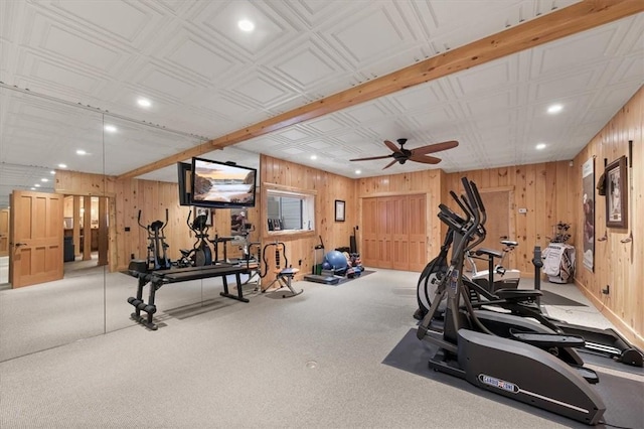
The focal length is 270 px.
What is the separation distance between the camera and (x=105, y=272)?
12.7 ft

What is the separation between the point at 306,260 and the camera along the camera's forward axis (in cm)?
675

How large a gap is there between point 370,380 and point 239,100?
3246 millimetres

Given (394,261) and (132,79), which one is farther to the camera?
(394,261)

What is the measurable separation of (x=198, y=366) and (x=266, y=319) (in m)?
1.30

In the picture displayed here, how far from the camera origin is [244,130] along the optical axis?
4129 mm

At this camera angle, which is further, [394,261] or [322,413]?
[394,261]

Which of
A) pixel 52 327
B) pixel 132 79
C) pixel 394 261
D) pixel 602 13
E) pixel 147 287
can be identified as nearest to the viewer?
pixel 602 13

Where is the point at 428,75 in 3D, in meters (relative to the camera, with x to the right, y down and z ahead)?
(0.95, -1.25, 2.41)

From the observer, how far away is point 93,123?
11.6 feet

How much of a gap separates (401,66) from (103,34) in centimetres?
247

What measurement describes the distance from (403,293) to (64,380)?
4.79m

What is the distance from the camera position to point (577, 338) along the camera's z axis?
2.25 meters

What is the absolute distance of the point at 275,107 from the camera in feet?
11.2

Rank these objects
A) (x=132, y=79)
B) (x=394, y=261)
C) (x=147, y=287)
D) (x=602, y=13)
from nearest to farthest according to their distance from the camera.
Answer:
(x=602, y=13) < (x=132, y=79) < (x=147, y=287) < (x=394, y=261)

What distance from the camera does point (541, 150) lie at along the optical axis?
5477mm

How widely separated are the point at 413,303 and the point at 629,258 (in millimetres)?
2693

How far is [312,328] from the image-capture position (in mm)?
3479

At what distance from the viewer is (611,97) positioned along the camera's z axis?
3.12 m

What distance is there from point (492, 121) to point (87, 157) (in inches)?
228

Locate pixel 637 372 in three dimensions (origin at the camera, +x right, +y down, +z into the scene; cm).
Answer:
(282, 141, 241)

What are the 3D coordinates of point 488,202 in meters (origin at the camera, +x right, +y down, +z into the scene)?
(4.57, -0.32, 7.37)
